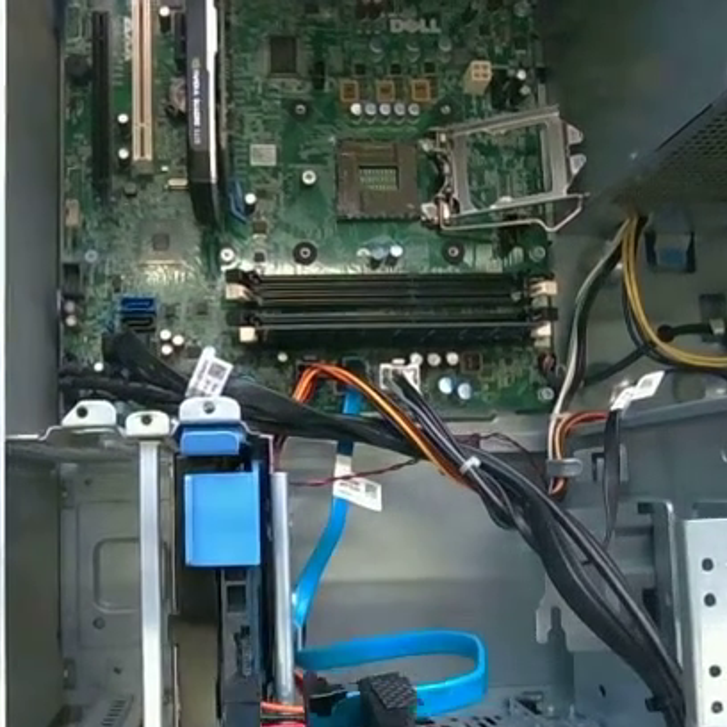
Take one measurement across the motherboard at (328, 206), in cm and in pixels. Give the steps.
True size ≈ 23.9 cm
Edge pixels: (64, 203), (548, 209)
Size in the image = √((548 − 64)² + (209 − 203)²) = 484 px
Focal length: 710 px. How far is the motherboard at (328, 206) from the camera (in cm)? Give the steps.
Depth = focal length × true size ÷ size in the image = 710 × 23.9 ÷ 484 = 35.1 cm
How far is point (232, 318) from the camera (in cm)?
34.2
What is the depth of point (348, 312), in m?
0.344
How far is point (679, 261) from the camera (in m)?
0.372
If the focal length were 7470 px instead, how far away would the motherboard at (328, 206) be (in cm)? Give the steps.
Depth = focal length × true size ÷ size in the image = 7470 × 23.9 ÷ 484 = 368.9 cm
